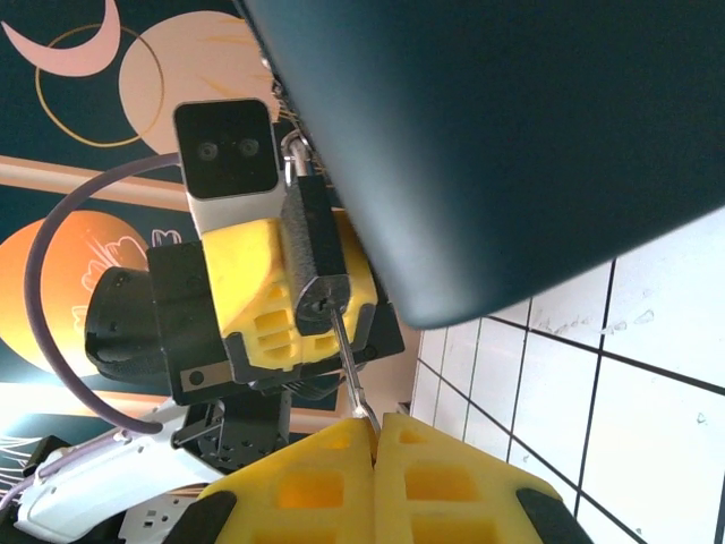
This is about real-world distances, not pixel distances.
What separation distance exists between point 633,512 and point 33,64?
2.961 feet

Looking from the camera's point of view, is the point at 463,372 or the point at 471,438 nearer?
the point at 471,438

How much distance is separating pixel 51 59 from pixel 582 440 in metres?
0.852

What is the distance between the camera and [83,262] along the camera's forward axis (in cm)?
69.5

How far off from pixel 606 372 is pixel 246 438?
0.245 meters

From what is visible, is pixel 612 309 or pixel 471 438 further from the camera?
pixel 471 438

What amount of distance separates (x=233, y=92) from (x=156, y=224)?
0.248 metres

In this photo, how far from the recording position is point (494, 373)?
46.0 cm

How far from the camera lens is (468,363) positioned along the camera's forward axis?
52.7 centimetres

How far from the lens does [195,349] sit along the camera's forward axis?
189 millimetres

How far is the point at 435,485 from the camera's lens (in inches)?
2.81

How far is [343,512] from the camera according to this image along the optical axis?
0.193 ft

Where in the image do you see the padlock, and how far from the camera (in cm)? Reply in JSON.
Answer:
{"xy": [312, 261], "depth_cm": 11.5}

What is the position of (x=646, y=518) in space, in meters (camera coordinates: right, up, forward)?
(0.165, -0.140, 0.258)

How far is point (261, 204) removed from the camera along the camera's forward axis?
193 mm

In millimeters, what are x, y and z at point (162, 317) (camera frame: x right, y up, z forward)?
(-83, -17, 185)

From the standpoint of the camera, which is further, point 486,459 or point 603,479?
point 603,479

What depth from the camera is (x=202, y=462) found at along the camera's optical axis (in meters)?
0.307

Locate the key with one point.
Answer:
(346, 357)
